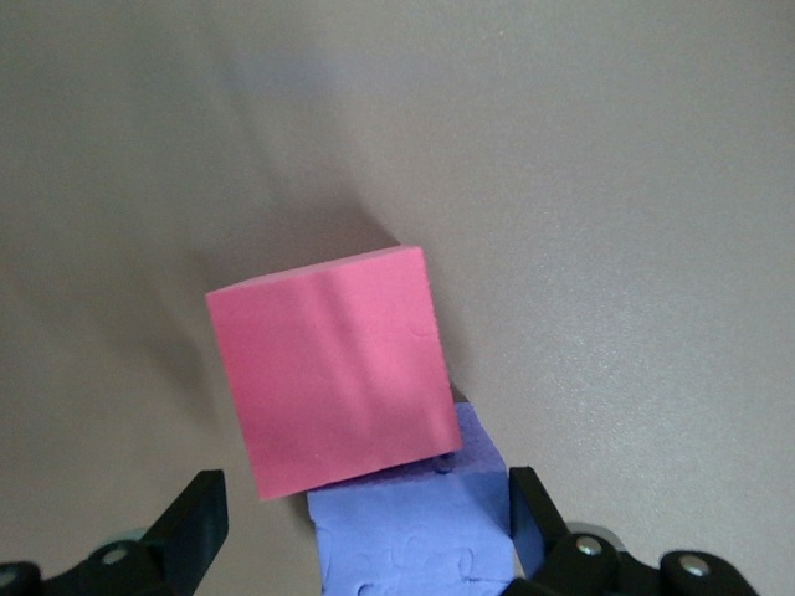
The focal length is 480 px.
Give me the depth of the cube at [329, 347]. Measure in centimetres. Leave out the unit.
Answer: 13.3
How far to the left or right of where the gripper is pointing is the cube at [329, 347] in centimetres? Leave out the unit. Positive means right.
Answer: -0.9
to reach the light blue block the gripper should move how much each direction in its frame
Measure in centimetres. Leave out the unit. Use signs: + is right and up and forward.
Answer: 1.6, -0.5, -2.4
